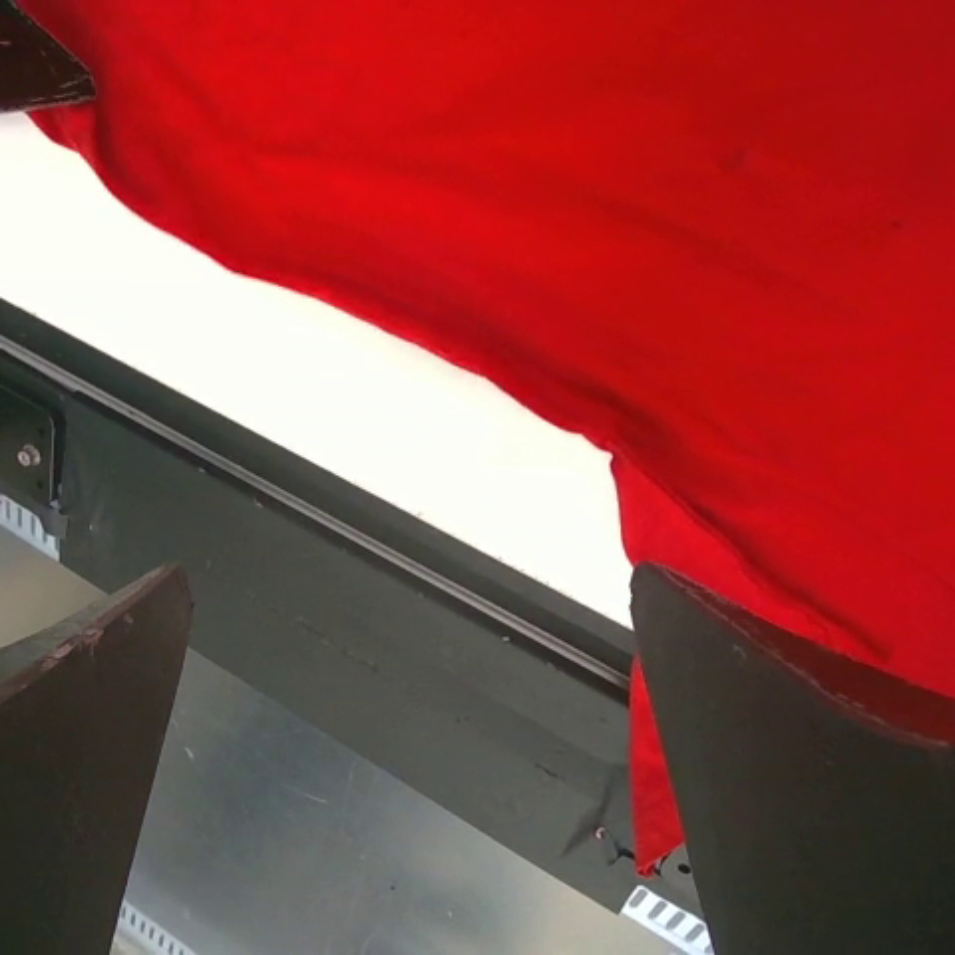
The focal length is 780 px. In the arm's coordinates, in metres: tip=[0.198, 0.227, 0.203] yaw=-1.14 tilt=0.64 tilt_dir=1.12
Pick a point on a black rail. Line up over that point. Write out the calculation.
Black rail: pixel (353, 617)
Going straight down, the gripper lands at: (619, 360)
Offset right in the picture ≈ -0.130 m
Offset up in the picture ≈ -0.157 m
Picture right, in the arm's axes = (cos(yaw), sin(yaw)) = (cos(-1.14), sin(-1.14)) = (0.418, -0.909)
Picture up, in the arm's axes = (-sin(yaw), cos(yaw)) = (0.909, 0.418)
Move = offset right × picture right + offset up × picture up = -0.130 × (0.418, -0.909) + (-0.157) × (0.909, 0.418) = (-0.197, 0.053) m
New position = tip + move = (0.198, 0.227) + (-0.197, 0.053) = (0.001, 0.280) m
Length of the move = √((-0.197)² + 0.053²) = 0.204 m
Lined up before the move (within 0.02 m)? 0.204 ≥ 0.02, so no
